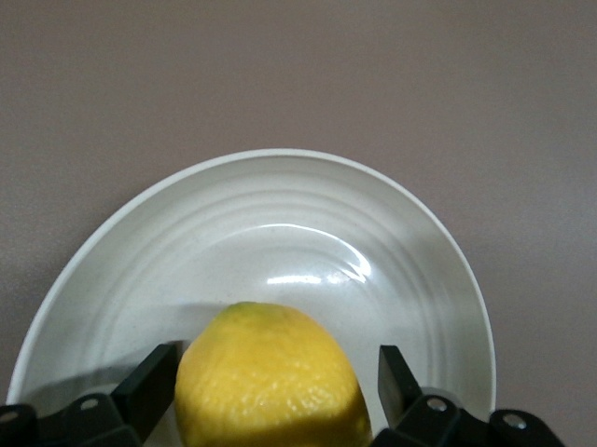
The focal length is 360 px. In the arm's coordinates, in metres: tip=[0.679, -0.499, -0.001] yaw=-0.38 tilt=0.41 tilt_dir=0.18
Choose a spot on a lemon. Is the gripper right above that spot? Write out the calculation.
Lemon: at (270, 377)
Going straight down, the gripper lands at: (278, 364)
Offset right in the picture ≈ -0.020 m
Offset up in the picture ≈ 0.012 m, after correcting for the viewing angle (in raw pixels, the point is below the landing spot)
Picture right, in the arm's axes = (cos(yaw), sin(yaw)) = (cos(-0.38), sin(-0.38)) = (0.929, -0.371)
Picture up, in the arm's axes = (-sin(yaw), cos(yaw)) = (0.371, 0.929)
Move = offset right · picture right + offset up · picture up = -0.020 · (0.929, -0.371) + 0.012 · (0.371, 0.929) = (-0.014, 0.019) m
Target = tip + move = (0.679, -0.499) + (-0.014, 0.019) = (0.665, -0.480) m
Length of the move = √((-0.014)² + 0.019²) = 0.024 m
Lined up (within 0.02 m)? 0.024 ≥ 0.02, so no
